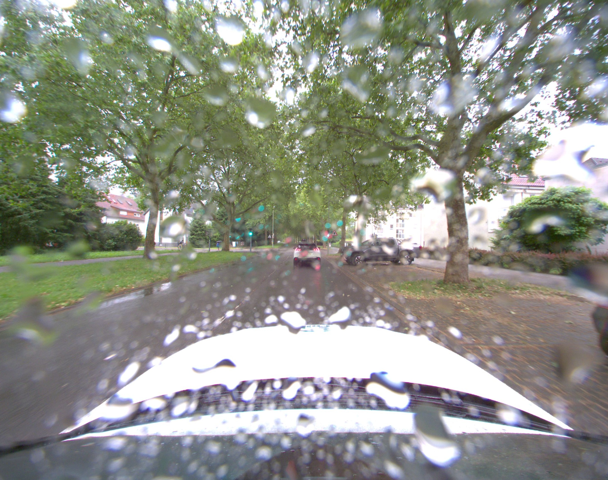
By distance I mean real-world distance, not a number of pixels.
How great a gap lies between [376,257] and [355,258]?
147 cm

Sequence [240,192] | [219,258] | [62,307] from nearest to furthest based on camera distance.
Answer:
[62,307], [219,258], [240,192]

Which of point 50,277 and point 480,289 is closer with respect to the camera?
point 480,289

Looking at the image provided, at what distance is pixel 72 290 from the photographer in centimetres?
639

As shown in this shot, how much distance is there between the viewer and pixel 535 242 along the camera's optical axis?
51.0 ft

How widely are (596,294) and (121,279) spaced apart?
11537mm

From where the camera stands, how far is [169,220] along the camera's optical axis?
4996 cm

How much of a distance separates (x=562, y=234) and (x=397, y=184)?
8.64 metres

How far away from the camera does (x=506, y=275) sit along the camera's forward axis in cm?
954

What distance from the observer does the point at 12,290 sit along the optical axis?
230 inches

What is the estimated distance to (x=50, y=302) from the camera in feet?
17.2

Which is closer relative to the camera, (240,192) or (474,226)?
(474,226)

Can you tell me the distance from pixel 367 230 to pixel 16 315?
5177 cm

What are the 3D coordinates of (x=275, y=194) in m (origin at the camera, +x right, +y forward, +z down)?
(-3.96, 27.39, -5.27)

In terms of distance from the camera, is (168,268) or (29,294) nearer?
(29,294)

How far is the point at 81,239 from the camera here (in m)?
23.9

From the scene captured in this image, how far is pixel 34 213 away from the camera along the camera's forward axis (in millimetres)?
20151

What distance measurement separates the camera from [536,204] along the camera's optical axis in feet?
41.6

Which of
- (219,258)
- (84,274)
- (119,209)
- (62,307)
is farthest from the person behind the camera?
(119,209)

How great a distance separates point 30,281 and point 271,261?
1175 centimetres

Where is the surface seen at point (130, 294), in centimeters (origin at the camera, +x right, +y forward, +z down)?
(-541, 691, 167)

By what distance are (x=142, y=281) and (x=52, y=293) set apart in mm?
2211

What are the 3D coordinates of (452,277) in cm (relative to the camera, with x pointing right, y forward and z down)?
(443, 699, 119)
